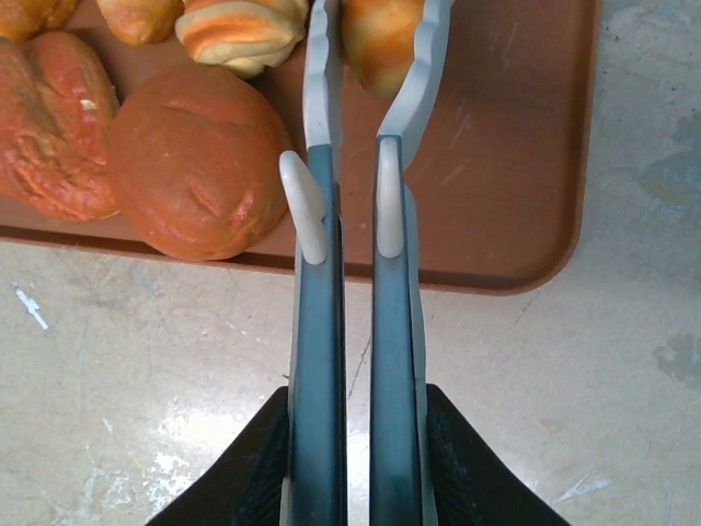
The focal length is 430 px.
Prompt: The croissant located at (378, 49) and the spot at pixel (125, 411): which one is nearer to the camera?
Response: The croissant located at (378, 49)

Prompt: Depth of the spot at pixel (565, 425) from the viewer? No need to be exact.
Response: About 20 cm

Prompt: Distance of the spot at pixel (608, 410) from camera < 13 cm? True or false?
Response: False

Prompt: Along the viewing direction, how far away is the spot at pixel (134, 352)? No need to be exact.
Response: About 25 cm

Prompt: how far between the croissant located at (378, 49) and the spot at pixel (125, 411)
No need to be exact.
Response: About 23 cm

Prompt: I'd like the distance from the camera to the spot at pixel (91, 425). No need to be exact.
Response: About 25 cm

